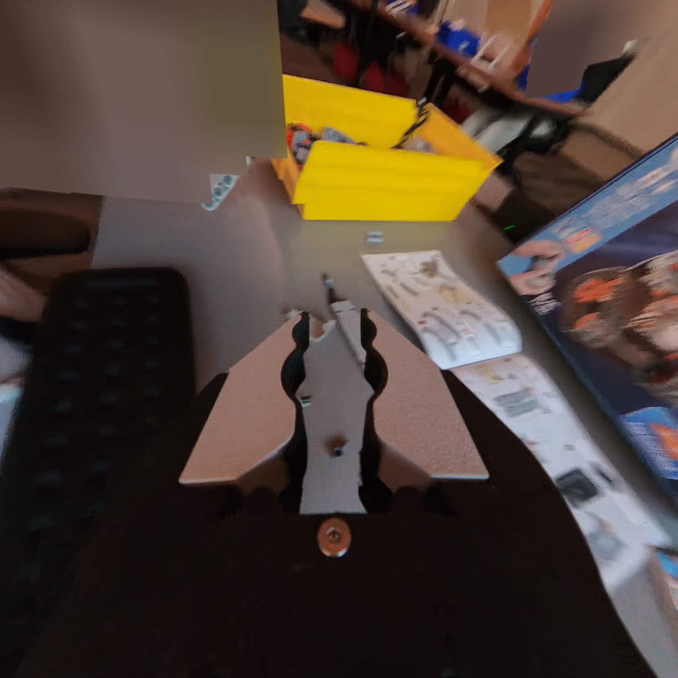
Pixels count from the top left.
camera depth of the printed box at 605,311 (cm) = 28.5
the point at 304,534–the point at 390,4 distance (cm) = 398.4
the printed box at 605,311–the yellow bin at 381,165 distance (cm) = 29.1
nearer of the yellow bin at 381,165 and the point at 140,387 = point at 140,387
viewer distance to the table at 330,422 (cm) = 22.9
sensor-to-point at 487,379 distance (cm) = 28.1
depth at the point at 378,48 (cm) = 286.1
